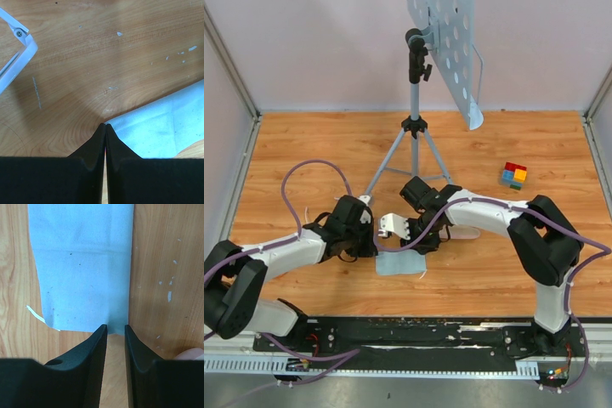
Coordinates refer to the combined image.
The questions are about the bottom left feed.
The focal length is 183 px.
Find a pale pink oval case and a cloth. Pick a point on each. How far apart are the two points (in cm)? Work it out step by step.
Pale pink oval case: pixel (199, 353), depth ≈ 14.6 cm
Cloth: pixel (80, 267), depth ≈ 13.4 cm
Offset in the image plane ≈ 11.4 cm
Depth offset = 14.6 − 13.4 = 1.2 cm
Total distance = √(offset in the image plane² + depth offset²) = √(11.4² + 1.2²) = 11.5 cm
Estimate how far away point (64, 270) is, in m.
0.135
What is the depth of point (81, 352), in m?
0.088
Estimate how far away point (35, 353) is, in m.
0.173
